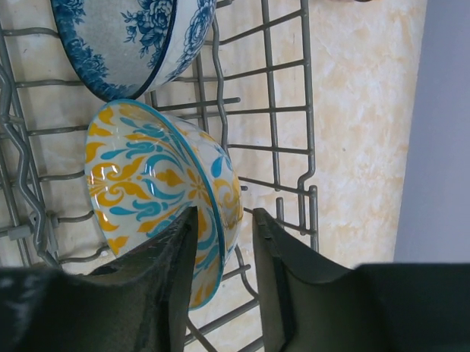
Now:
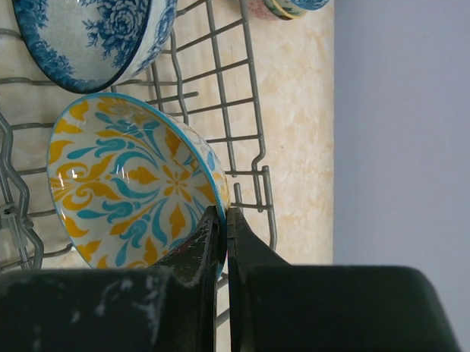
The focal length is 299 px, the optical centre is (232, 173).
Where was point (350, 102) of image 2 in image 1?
[436, 96]
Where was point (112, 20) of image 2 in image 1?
[152, 11]
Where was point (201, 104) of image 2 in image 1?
[252, 103]
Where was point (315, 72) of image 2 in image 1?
[395, 61]
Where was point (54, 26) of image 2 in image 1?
[91, 20]
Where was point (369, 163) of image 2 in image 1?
[451, 171]
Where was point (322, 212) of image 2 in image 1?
[384, 223]
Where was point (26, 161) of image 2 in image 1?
[62, 165]
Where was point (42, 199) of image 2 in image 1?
[75, 204]
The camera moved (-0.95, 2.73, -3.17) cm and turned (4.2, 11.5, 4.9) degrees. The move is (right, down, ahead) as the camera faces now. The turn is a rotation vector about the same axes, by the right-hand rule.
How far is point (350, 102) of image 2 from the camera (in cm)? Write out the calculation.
In image 1: (436, 96)
Lens distortion: small
With the camera's turn undone = (436, 96) rotated by (-4.2, -11.5, -4.9) degrees = (350, 113)
Parallax in y = 113 - 102 = 11 px
Pixels from centre = 113 - 173 = -60 px
Depth = (focal length * move down - pixels from centre * move ahead) / parallax = (299 * 2.73 - (-60) * (-3.17)) / 11 = (816.27 - 190.2) / 11 = 626.07 / 11 = 56.9 cm
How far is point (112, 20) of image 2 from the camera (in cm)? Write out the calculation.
In image 1: (152, 11)
Lens distortion: small
With the camera's turn undone = (152, 11) rotated by (-4.2, -11.5, -4.9) degrees = (74, 37)
Parallax in x = 74 - 112 = -38 px
Pixels from centre = 74 - 232 = -158 px
Depth = (focal length * move right - pixels from centre * move ahead) / parallax = (299 * (-0.95) - (-158) * (-3.17)) / (-38) = (-284.05 - 500.86) / (-38) = -784.91 / (-38) = 20.7 cm
